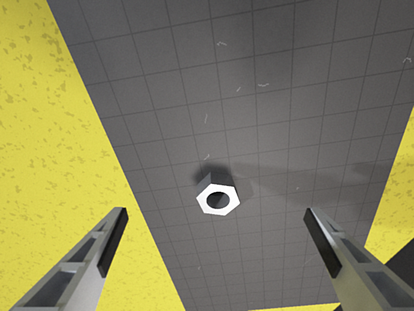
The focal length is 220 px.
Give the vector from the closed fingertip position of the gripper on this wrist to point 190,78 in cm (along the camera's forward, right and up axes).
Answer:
(3.5, -1.6, 8.2)

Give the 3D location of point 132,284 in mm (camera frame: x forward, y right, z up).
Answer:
(282, -98, -168)

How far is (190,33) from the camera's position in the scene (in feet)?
0.43

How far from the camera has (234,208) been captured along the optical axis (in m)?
0.21

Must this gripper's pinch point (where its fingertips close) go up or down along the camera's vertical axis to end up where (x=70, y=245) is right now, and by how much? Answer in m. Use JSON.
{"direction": "down", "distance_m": 0.070}

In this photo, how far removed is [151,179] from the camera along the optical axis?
191mm

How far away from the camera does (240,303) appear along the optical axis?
309mm

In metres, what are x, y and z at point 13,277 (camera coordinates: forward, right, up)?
(0.272, -0.244, -0.155)

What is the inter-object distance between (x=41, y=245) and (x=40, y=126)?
0.15m

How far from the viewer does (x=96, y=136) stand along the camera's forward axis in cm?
17.0

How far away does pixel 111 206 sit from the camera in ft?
0.69

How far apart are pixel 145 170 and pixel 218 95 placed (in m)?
0.09

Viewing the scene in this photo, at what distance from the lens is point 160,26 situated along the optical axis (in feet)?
0.43

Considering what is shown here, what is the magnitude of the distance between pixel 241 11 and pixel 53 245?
28.7 cm

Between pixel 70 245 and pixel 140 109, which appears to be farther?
pixel 70 245

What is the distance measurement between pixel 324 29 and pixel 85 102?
16.6 cm

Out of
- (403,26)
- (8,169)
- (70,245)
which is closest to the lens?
(403,26)

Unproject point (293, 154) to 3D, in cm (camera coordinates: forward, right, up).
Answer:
(17.9, 7.1, 0.1)

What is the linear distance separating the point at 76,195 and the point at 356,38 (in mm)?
251

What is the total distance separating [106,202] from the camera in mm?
206

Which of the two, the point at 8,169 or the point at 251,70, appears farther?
the point at 8,169

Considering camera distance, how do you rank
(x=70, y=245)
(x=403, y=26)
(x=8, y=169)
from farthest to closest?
(x=70, y=245)
(x=8, y=169)
(x=403, y=26)

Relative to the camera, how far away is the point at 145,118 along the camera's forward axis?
6.34 inches

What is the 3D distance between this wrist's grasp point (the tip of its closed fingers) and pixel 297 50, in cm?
11.3

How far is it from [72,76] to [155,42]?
6.2 centimetres

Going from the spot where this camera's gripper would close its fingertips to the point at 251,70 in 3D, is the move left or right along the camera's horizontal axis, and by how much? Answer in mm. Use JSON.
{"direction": "right", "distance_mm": 25}
